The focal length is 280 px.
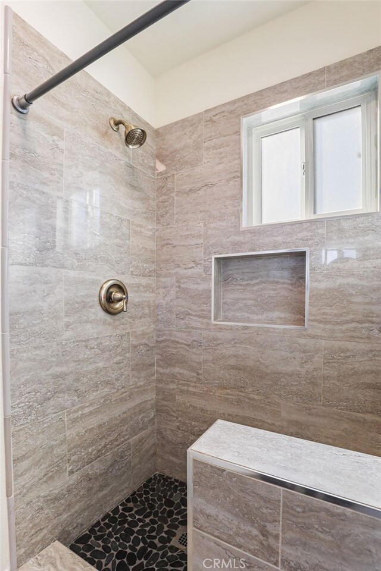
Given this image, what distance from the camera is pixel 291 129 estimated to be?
5.32 feet

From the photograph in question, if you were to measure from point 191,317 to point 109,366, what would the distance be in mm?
564

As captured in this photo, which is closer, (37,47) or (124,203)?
(37,47)

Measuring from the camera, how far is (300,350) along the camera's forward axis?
1.43 metres

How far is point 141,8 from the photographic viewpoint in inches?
57.0

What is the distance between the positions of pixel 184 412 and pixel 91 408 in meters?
0.62

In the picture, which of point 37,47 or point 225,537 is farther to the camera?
point 37,47

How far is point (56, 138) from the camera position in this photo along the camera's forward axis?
127cm

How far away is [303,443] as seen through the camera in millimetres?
1064

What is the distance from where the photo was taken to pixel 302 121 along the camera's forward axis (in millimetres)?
1575

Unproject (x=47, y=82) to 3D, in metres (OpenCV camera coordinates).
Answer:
(-0.50, -0.71, 0.98)

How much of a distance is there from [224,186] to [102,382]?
1303 millimetres

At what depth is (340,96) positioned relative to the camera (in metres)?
1.42

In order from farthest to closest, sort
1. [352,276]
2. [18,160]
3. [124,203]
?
[124,203] → [352,276] → [18,160]

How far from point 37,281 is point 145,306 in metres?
0.74

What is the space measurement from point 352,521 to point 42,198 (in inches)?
61.2

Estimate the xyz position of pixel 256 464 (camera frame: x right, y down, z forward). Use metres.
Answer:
(0.22, 0.60, 0.93)

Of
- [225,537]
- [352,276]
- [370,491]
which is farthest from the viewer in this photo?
[352,276]

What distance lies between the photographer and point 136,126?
5.41ft

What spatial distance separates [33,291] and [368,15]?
1951mm

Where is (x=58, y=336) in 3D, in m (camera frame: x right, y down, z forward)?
(-0.60, 0.23, 1.26)

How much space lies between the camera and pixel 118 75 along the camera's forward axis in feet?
5.32

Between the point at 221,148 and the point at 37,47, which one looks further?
the point at 221,148
